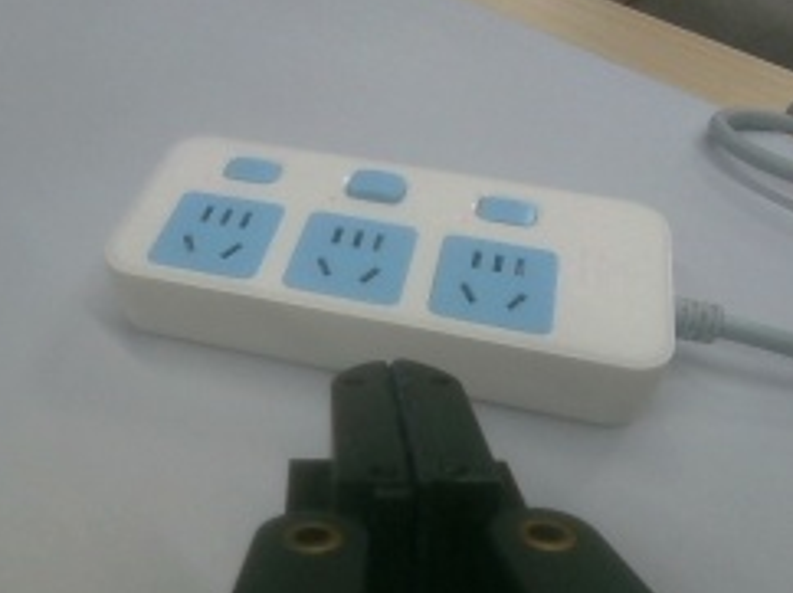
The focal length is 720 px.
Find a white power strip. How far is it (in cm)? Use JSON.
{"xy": [335, 263], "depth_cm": 21.0}
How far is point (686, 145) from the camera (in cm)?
29.8
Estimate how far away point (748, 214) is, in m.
0.272
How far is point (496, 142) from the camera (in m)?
0.298
